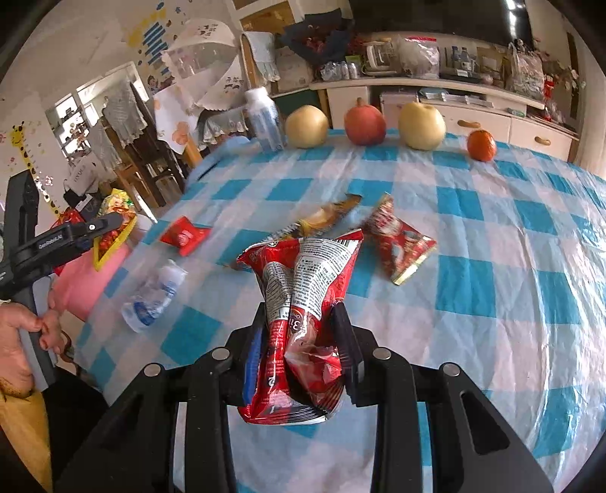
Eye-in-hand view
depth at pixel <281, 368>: 8.5 cm
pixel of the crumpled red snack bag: <303, 296>
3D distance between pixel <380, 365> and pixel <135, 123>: 152.5 cm
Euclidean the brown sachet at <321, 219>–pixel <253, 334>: 16.7 cm
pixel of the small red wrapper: <185, 234>
